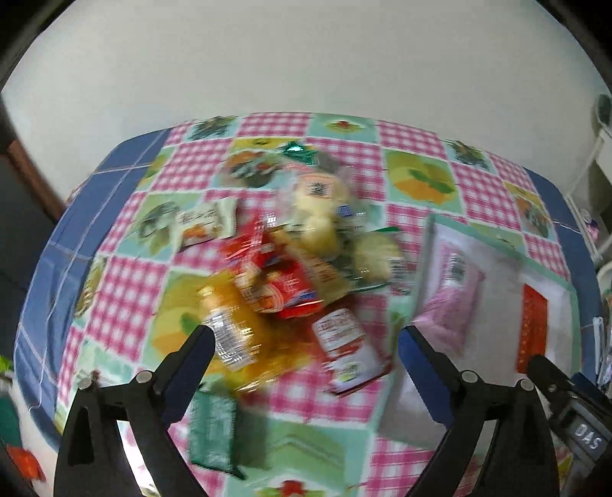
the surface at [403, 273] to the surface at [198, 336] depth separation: 4.9 inches
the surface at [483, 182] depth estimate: 11.7 inches
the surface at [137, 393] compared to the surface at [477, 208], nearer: the surface at [137, 393]
